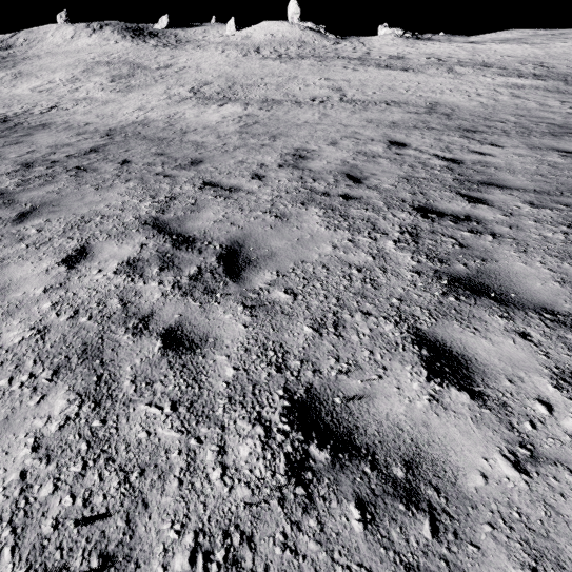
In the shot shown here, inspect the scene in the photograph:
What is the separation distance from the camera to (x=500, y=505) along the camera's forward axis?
1560 millimetres

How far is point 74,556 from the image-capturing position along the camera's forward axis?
57.0 inches

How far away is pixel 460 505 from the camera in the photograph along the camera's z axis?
157cm

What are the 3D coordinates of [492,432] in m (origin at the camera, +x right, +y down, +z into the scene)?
(1.16, 0.83, 1.89)

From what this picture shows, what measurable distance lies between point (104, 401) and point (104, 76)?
42465mm

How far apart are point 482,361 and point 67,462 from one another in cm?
266

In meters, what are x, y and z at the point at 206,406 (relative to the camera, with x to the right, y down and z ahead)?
(-0.50, 0.76, 2.11)

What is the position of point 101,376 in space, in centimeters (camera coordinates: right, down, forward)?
(-130, 64, 236)

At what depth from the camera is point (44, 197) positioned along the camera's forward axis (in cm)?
633

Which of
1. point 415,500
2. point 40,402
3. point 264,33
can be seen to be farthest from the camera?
point 264,33

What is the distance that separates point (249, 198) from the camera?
5.87m

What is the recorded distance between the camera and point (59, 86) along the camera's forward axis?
31.4 meters

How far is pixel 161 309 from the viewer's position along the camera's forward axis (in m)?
3.05

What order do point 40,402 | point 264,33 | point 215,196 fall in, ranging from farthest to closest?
1. point 264,33
2. point 215,196
3. point 40,402

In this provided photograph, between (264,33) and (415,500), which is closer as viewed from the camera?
(415,500)

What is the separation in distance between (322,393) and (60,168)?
9.37m

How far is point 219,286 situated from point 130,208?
3.24 m

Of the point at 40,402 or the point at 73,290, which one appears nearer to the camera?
the point at 40,402

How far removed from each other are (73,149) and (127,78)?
2728 cm

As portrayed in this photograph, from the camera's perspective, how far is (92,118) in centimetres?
1782

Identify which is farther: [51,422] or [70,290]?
[70,290]

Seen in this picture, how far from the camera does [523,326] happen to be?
2.68 m

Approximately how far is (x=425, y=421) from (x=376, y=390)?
334mm
